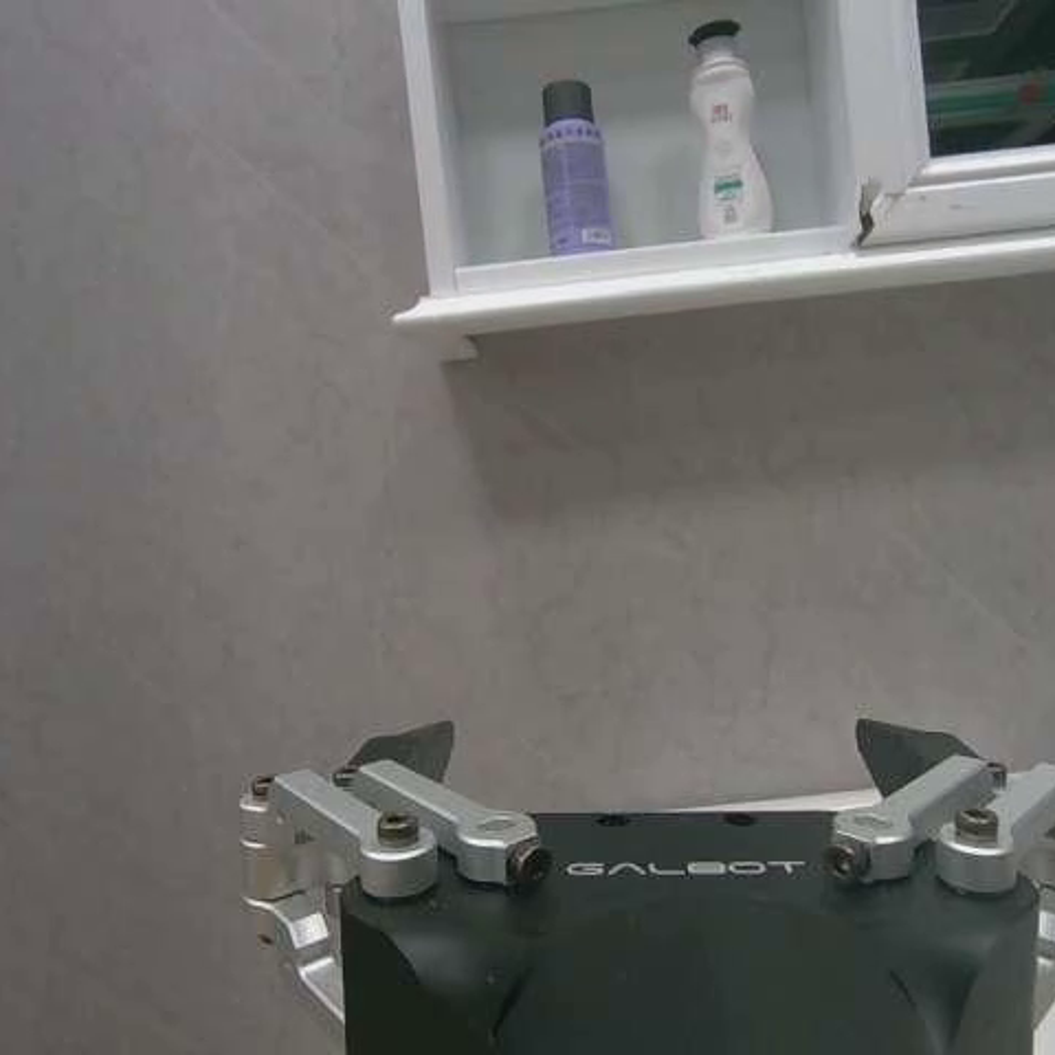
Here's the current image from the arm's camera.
the purple bottle at (576, 165) physical width ... 0.043m
approx. length of the purple bottle at (576, 165) ... 0.110m
camera range to the purple bottle at (576, 165) ... 0.571m
